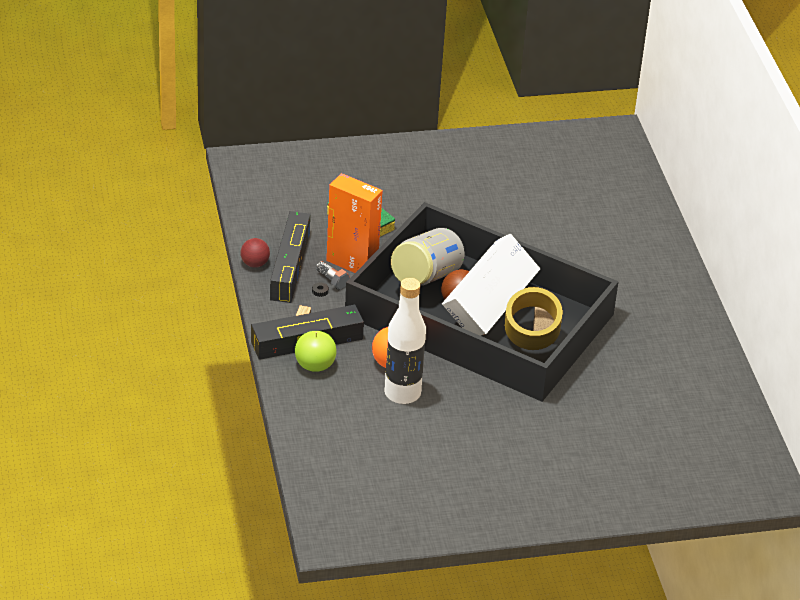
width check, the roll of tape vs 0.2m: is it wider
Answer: no
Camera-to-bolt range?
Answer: around 3.99m
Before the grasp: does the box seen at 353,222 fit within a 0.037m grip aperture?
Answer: no
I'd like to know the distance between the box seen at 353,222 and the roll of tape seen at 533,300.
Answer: around 0.34m
